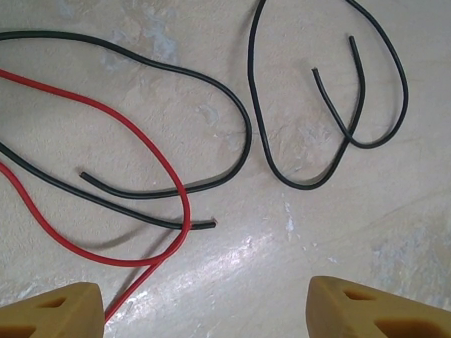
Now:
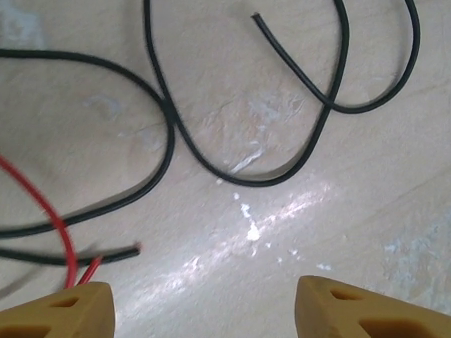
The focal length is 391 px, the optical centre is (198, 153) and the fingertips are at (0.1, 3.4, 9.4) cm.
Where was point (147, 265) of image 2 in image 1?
[217, 237]
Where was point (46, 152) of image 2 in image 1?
[165, 138]
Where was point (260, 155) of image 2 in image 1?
[301, 167]
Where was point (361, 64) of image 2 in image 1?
[369, 115]
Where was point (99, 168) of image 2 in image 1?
[197, 157]
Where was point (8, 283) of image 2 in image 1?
[120, 235]
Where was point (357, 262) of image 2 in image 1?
[354, 260]
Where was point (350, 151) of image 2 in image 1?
[357, 175]
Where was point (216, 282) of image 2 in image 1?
[261, 259]
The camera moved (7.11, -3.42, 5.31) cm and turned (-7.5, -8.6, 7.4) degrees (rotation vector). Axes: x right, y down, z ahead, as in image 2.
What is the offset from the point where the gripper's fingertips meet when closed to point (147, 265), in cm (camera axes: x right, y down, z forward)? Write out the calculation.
In image 1: (217, 237)
Lens distortion: small
Corrected for the turn = (217, 237) rotated by (7.5, 8.6, -7.4) degrees = (283, 179)
Shift in x = 283 - 147 = 136 px
Pixels from centre = 283 - 198 = 85 px
Depth = (focal length × move right - pixels from centre × move ahead) / shift = (391 × 7.11 - 85 × 5.31) / 136 = (2780.01 - 451.35) / 136 = 2328.66 / 136 = 17.1 cm
Right of the camera = (x - centre x) × depth / focal length = (147 - 198) × 17.1 / 391 = -2.2 cm
Down from the camera = (y - centre y) × depth / focal length = (265 - 153) × 17.1 / 391 = 4.9 cm
From the fingertips = (right, down, depth) - fingertips = (-2.2, 4.9, 17.1) - (0.1, 3.4, 9.4) = (-2.3, 1.5, 7.7) cm
Would the fingertips close on that exact spot? no
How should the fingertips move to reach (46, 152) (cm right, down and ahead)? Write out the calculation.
In image 1: (165, 138)
Lens distortion: small
Corrected for the turn = (165, 138) rotated by (7.5, 8.6, -7.4) degrees = (219, 87)
Shift in x = 219 - 46 = 173 px
Pixels from centre = 219 - 198 = 21 px
Depth = (focal length × move right - pixels from centre × move ahead) / shift = (391 × 7.11 - 21 × 5.31) / 173 = (2780.01 - 111.51) / 173 = 2668.5 / 173 = 15.4 cm
Right of the camera = (x - centre x) × depth / focal length = (46 - 198) × 15.4 / 391 = -6.0 cm
Down from the camera = (y - centre y) × depth / focal length = (152 - 153) × 15.4 / 391 = 0.0 cm
From the fingertips = (right, down, depth) - fingertips = (-6.0, 0.0, 15.4) - (0.1, 3.4, 9.4) = (-6.1, -3.4, 6.0) cm
Would the fingertips close on that exact spot? no
